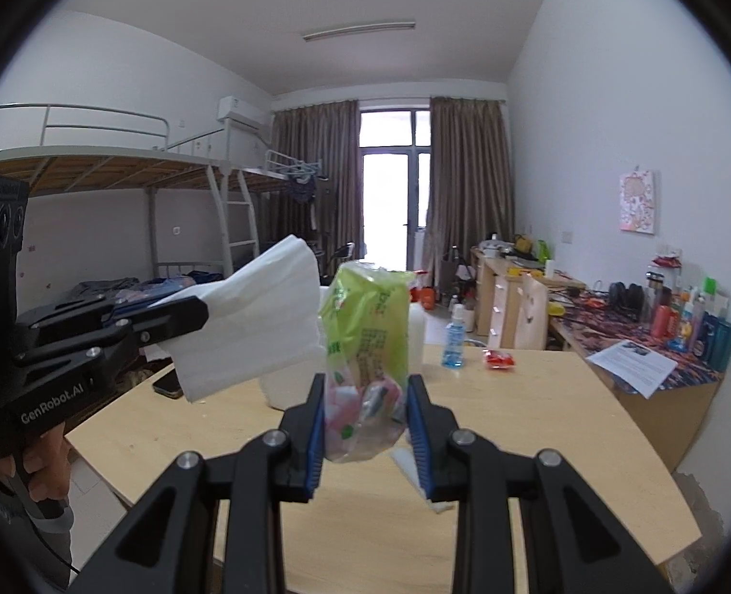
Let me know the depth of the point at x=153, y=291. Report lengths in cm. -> Roughly 138.9 cm.
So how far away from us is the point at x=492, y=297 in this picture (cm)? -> Somewhere near 247.0 cm.
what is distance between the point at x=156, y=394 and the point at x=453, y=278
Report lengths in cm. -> I'd say 320.1 cm.
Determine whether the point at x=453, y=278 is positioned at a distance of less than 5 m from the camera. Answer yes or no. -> yes
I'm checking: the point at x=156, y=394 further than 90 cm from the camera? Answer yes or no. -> no
